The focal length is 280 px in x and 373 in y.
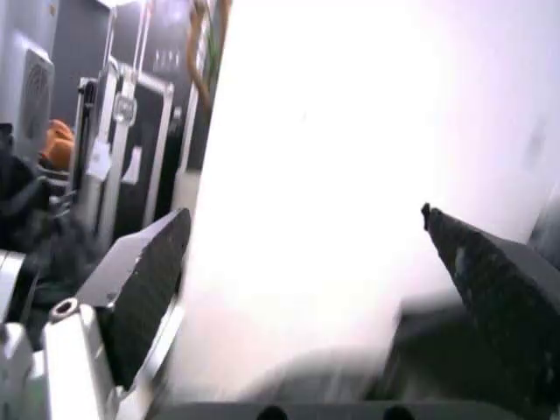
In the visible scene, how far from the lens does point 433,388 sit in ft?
1.228

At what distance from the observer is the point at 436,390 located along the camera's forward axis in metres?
0.372

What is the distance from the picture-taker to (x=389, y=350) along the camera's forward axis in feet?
1.391
